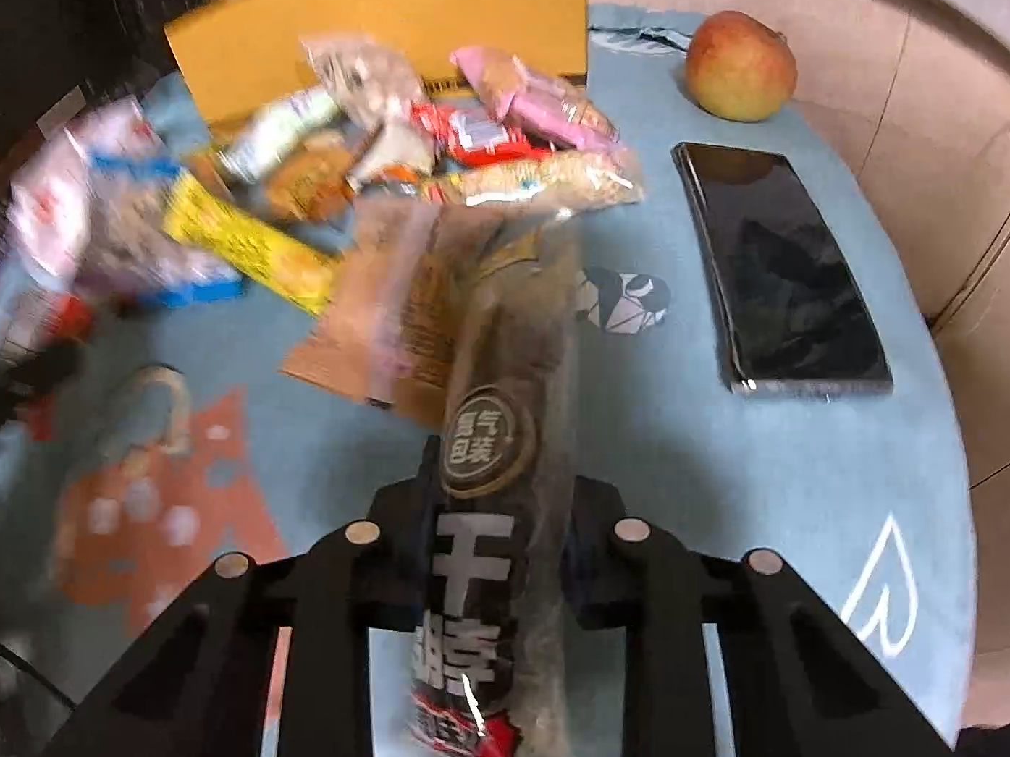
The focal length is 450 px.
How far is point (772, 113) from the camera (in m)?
0.235
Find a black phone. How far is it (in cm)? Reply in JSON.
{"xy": [798, 330], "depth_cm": 14.0}
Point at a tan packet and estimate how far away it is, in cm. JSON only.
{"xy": [380, 347], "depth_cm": 14.2}
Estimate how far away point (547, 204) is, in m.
0.186
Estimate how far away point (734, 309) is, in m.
0.151
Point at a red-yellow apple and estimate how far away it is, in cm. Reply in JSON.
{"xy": [738, 66], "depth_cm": 20.6}
